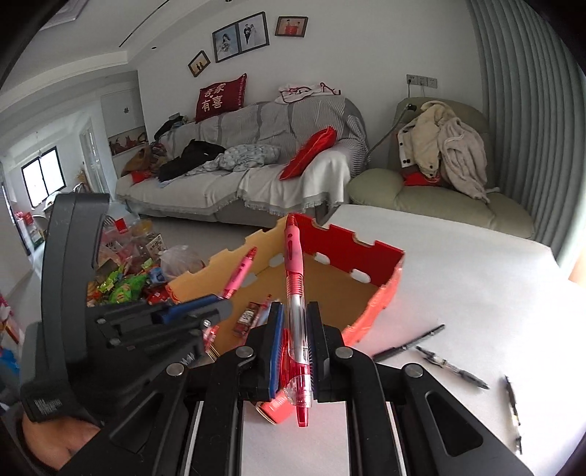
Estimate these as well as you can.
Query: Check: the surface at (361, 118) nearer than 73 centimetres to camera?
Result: No
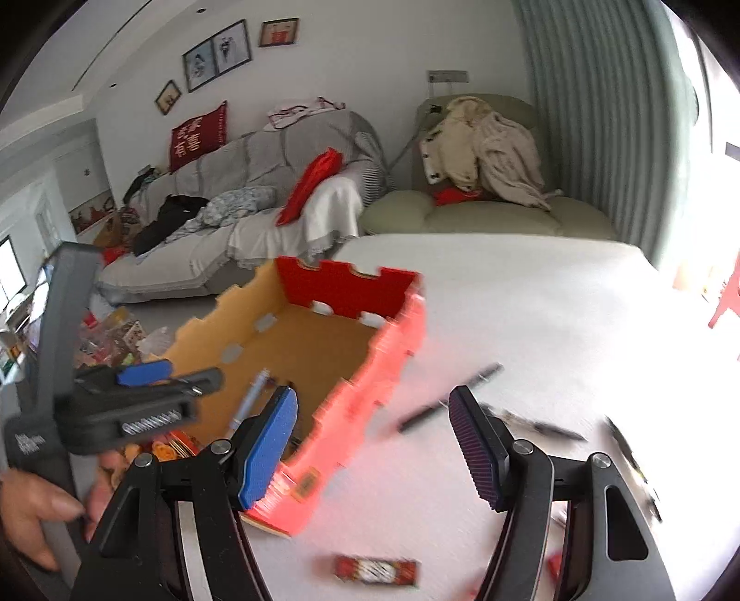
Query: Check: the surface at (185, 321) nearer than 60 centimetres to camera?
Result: No
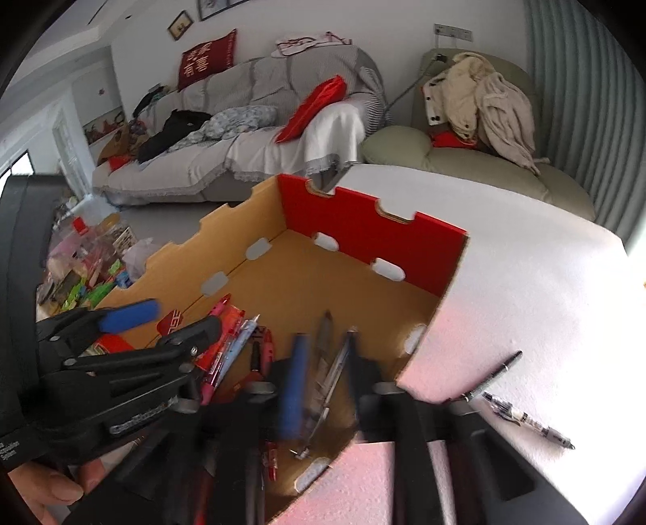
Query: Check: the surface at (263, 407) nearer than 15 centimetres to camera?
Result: Yes
